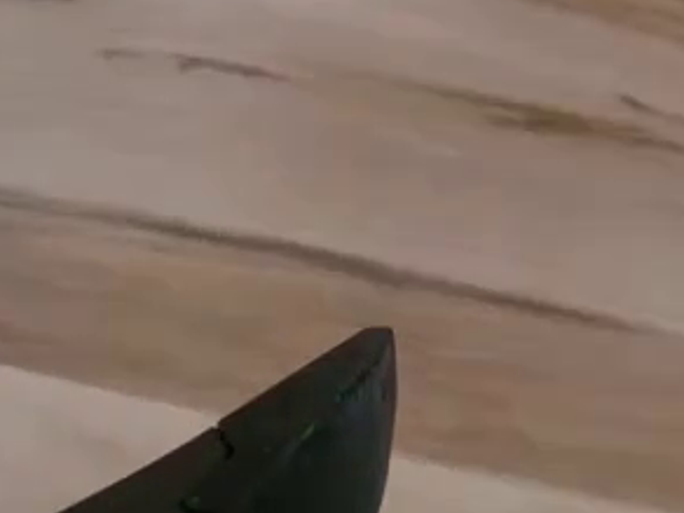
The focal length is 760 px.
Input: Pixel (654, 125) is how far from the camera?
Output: around 137 mm
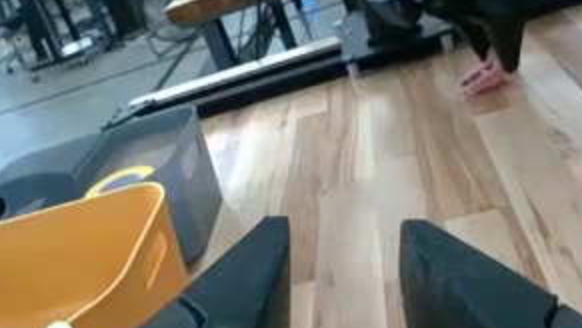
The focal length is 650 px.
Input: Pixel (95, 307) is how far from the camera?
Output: around 327 mm
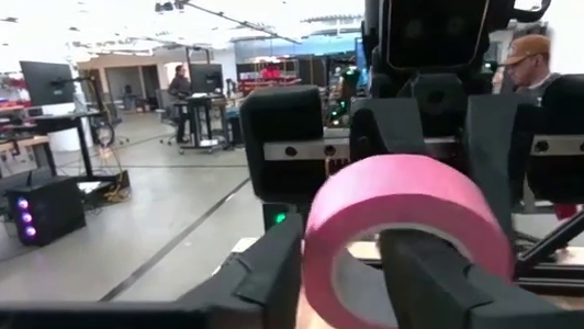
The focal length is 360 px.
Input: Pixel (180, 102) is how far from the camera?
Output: around 5575 mm
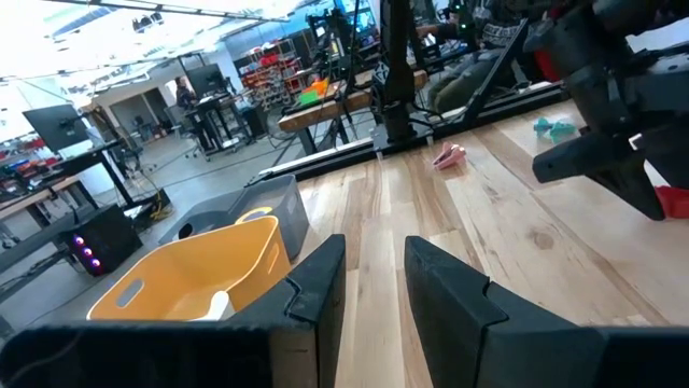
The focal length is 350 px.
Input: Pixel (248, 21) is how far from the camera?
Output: around 4724 mm
